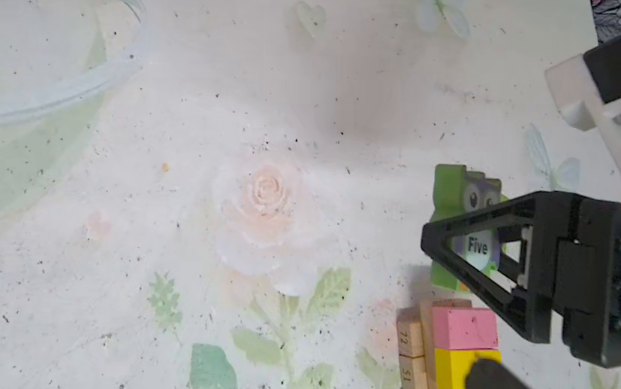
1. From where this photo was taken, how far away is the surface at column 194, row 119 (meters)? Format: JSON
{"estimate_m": 0.369}
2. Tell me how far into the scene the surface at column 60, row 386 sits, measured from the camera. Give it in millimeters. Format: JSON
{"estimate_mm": 301}
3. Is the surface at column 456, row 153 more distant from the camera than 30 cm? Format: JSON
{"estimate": true}
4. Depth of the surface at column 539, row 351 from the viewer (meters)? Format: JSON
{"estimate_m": 0.595}
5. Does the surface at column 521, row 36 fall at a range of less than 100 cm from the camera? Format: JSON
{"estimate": true}
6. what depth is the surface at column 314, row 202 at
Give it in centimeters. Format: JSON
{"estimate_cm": 43.1}
